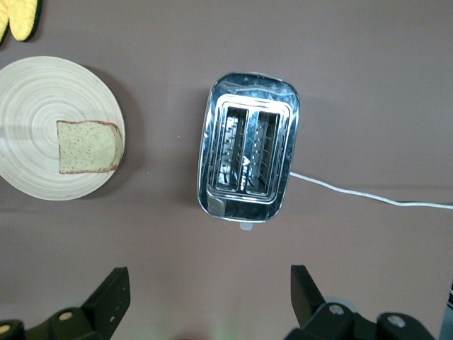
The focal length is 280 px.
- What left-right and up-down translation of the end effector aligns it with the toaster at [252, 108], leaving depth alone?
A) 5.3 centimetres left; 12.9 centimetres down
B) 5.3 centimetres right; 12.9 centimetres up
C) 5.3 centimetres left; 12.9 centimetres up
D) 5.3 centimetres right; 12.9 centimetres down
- B) 5.3 centimetres right; 12.9 centimetres up
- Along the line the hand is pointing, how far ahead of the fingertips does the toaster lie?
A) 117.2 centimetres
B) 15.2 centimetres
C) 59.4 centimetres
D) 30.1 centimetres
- D) 30.1 centimetres
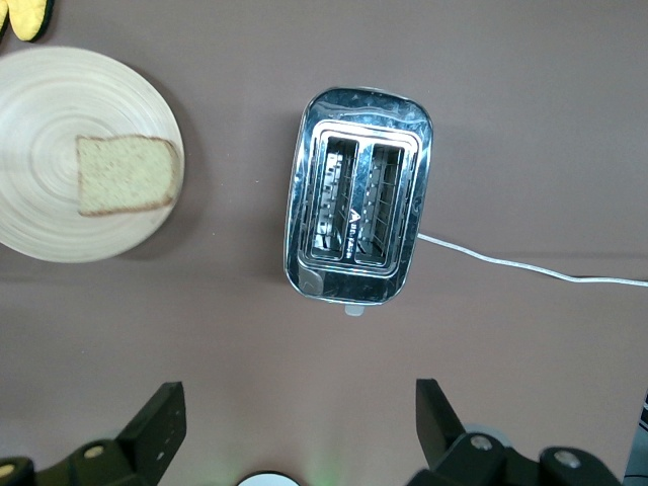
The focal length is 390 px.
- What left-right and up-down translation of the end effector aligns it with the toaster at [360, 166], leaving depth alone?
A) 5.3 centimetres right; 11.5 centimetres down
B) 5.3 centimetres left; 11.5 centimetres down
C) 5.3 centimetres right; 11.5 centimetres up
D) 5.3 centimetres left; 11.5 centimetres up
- C) 5.3 centimetres right; 11.5 centimetres up
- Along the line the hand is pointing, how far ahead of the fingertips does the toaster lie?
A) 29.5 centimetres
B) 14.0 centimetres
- A) 29.5 centimetres
